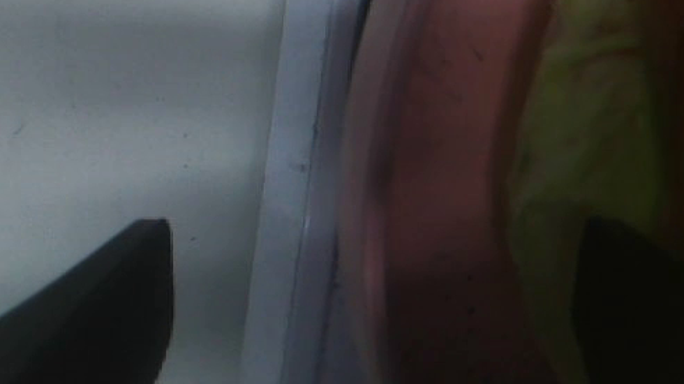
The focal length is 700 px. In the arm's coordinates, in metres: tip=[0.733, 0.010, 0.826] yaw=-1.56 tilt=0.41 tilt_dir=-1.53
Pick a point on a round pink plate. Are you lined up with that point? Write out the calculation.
Round pink plate: pixel (459, 377)
Spot straight below the gripper: (316, 188)
Offset right in the picture ~ 0.029 m
Offset up in the picture ~ -0.047 m
Picture right, in the arm's axes = (cos(yaw), sin(yaw)) = (cos(-1.56), sin(-1.56)) = (0.011, -1.000)
Picture up, in the arm's axes = (-sin(yaw), cos(yaw)) = (1.000, 0.011)
Move = offset right * picture right + offset up * picture up = 0.029 * (0.011, -1.000) + (-0.047) * (1.000, 0.011) = (-0.047, -0.030) m
New position = tip + move = (0.733, 0.010) + (-0.047, -0.030) = (0.686, -0.020) m
Length of the move = sqrt((-0.047)**2 + (-0.030)**2) = 0.056 m
Lined up (within 0.02 m)? 0.056 >= 0.02, so no
